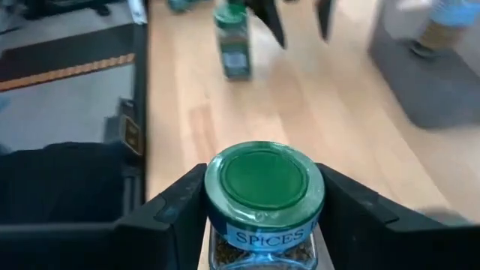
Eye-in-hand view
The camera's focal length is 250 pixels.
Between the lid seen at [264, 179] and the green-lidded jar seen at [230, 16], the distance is 27.7 cm.
